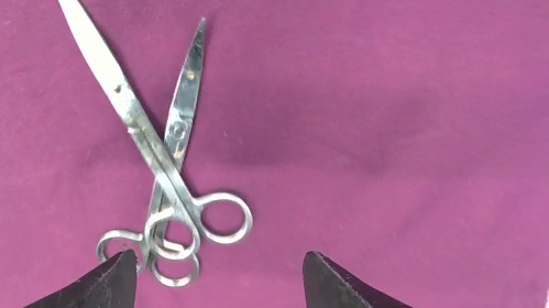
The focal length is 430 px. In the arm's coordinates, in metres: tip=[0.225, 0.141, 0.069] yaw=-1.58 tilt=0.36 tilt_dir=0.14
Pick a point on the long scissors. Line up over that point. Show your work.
Long scissors: pixel (186, 208)
Going straight down, the gripper lands at: (227, 185)
Error right in the image ~ -0.020 m
Error up in the image ~ -0.012 m
Image right, in the arm's axes = (cos(yaw), sin(yaw)) = (cos(-1.58), sin(-1.58)) = (-0.009, -1.000)
Image up, in the arm's axes = (-sin(yaw), cos(yaw)) = (1.000, -0.009)
Move = error right * image right + error up * image up = -0.020 * (-0.009, -1.000) + (-0.012) * (1.000, -0.009) = (-0.012, 0.020) m
Target = tip + move = (0.225, 0.141) + (-0.012, 0.020) = (0.213, 0.161) m
Distance to move = sqrt((-0.012)**2 + 0.020**2) = 0.023 m
Lined up already (within 0.02 m)? 0.023 >= 0.02, so no
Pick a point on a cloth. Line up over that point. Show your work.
Cloth: pixel (382, 110)
Going straight down, the gripper lands at: (227, 185)
Error right in the image ~ 0.064 m
Error up in the image ~ 0.037 m
Image right, in the arm's axes = (cos(yaw), sin(yaw)) = (cos(-1.58), sin(-1.58)) = (-0.009, -1.000)
Image up, in the arm's axes = (-sin(yaw), cos(yaw)) = (1.000, -0.009)
Move = error right * image right + error up * image up = 0.064 * (-0.009, -1.000) + 0.037 * (1.000, -0.009) = (0.036, -0.064) m
Target = tip + move = (0.225, 0.141) + (0.036, -0.064) = (0.261, 0.077) m
Distance to move = sqrt(0.036**2 + (-0.064)**2) = 0.073 m
Lined up already (within 0.02 m)? 0.073 >= 0.02, so no
